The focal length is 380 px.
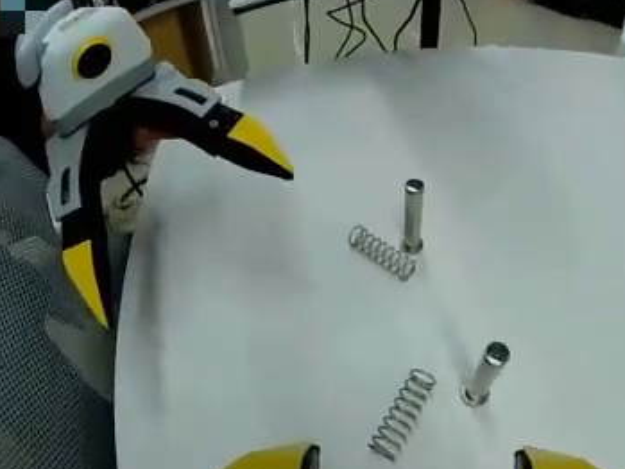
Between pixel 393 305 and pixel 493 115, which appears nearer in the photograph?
pixel 393 305

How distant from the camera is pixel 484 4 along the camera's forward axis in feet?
11.559

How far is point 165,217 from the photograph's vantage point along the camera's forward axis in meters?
0.338

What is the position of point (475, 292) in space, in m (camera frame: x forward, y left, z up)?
(0.227, -0.105, -0.037)

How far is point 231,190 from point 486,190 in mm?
223

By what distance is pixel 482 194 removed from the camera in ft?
0.947

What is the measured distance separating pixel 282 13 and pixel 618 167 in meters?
4.219

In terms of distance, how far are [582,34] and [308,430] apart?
442.5cm

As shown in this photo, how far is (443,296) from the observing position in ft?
0.756

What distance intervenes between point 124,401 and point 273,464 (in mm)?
185

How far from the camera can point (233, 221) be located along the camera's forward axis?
315 mm

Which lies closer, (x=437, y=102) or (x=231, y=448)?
(x=231, y=448)

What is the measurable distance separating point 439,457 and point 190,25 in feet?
7.249

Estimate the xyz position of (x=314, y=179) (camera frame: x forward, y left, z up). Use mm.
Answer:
(332, -1, 48)

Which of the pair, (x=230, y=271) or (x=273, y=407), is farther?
(x=230, y=271)

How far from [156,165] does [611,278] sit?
0.455 metres

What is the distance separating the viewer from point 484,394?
17.2 cm

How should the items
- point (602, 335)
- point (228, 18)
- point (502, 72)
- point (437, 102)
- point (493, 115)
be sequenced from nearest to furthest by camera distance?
1. point (602, 335)
2. point (493, 115)
3. point (437, 102)
4. point (502, 72)
5. point (228, 18)

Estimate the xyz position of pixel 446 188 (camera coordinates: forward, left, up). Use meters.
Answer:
(0.299, -0.109, 0.040)

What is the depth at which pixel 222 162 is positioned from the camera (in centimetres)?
37.9

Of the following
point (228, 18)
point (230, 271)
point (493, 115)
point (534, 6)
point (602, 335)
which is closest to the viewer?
point (602, 335)

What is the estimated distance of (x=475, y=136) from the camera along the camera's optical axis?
34.4 cm

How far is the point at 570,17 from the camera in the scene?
3344mm
